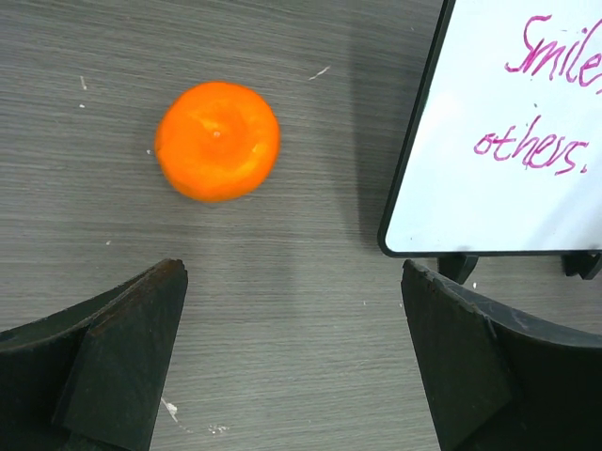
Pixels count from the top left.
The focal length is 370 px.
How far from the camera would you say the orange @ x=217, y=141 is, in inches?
9.3 in
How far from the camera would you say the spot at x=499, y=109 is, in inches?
9.9 in
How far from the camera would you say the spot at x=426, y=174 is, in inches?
10.4 in
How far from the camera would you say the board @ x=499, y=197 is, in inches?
11.5 in
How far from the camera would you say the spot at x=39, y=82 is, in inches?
10.2 in
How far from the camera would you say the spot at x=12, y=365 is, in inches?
2.3 in
